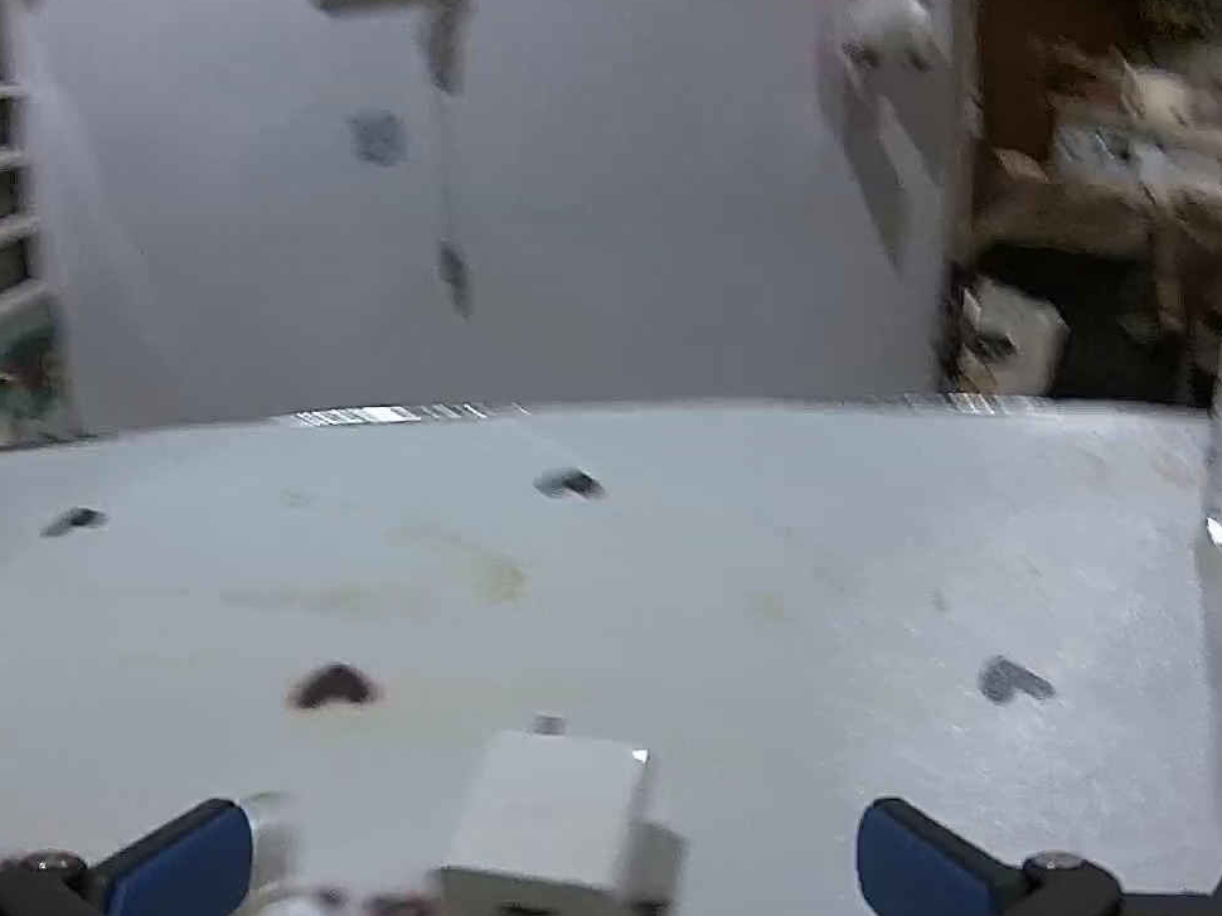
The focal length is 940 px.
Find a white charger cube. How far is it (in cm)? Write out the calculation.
Position in the image: (544, 846)
Edges: (458, 830), (635, 852)
Span in pixels = √((635 − 458)² + (852 − 830)²) = 178 px
Actual span ≈ 4.3 cm
Depth = focal length × actual span / span in pixels = 940 × 4.3 / 178 = 22.7 cm
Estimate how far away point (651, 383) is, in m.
1.101
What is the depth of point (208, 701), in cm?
31.3
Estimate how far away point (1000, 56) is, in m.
2.578
